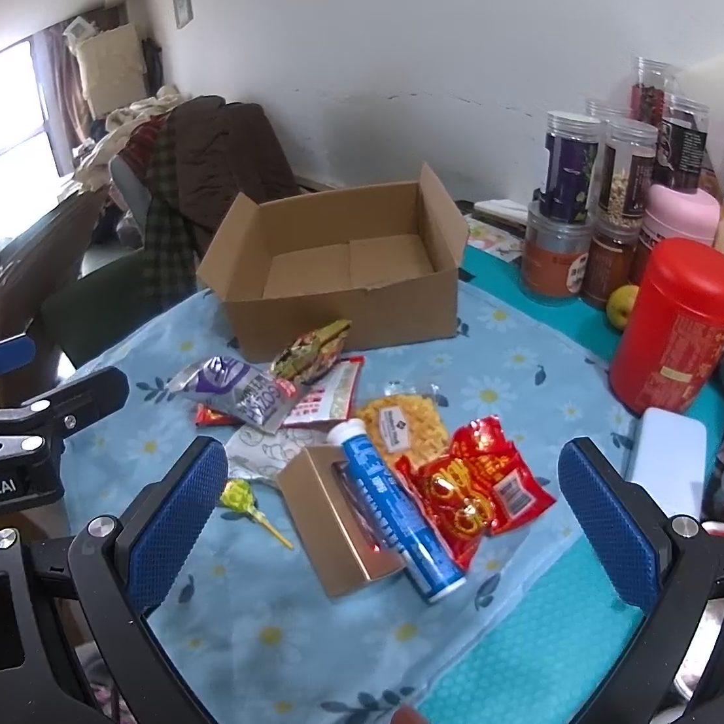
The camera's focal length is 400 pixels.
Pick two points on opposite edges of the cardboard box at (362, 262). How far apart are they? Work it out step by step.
Real span ≈ 25.7 cm
Endpoints: (210, 287), (464, 246)
Span in pixels = √((464 − 210)² + (287 − 246)²) = 257 px
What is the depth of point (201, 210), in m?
0.871
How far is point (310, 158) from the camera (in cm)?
116.5
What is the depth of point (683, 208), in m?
0.343
